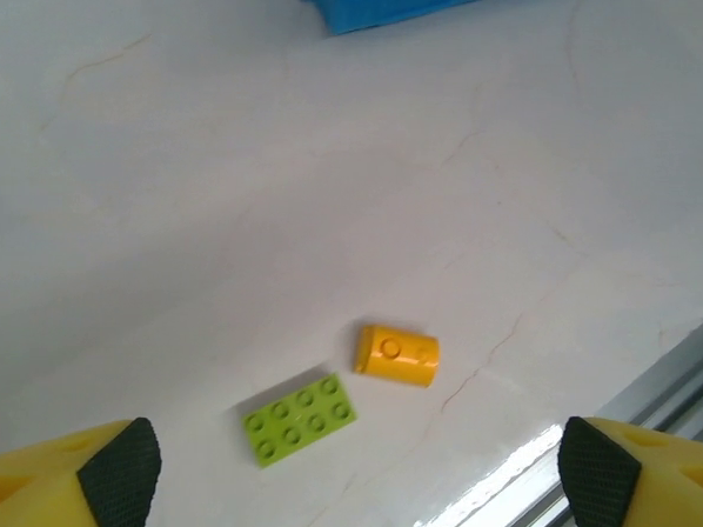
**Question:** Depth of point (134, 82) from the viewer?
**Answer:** approx. 345 mm

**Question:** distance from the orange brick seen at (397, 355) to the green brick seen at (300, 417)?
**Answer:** approx. 69 mm

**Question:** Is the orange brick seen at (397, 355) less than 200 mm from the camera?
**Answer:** no

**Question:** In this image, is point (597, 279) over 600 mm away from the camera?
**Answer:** no

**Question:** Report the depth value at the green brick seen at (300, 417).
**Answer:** approx. 272 mm

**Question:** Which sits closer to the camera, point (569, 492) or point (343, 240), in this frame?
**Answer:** point (569, 492)

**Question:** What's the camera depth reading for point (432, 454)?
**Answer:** approx. 297 mm

